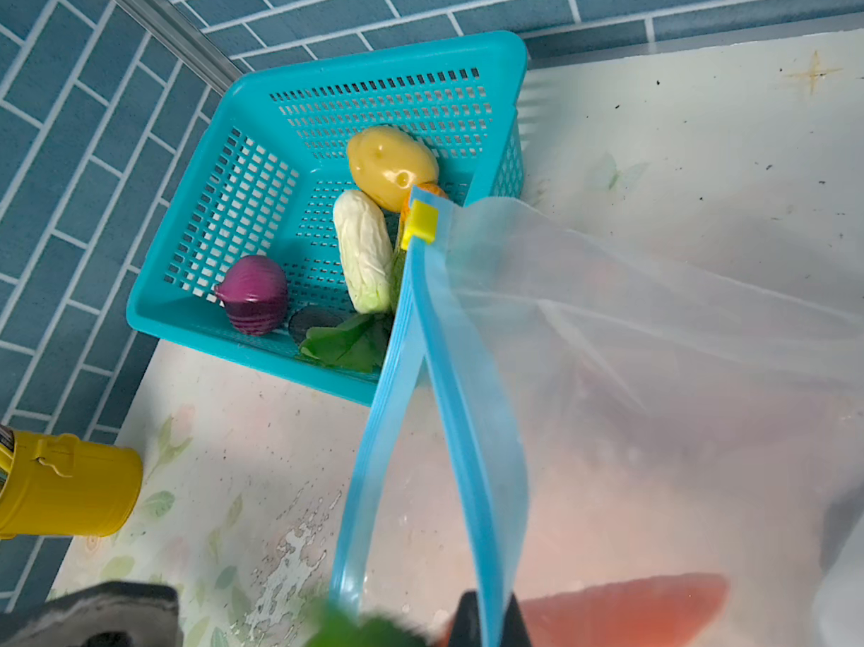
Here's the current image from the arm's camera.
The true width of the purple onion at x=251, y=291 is 6.3 centimetres.
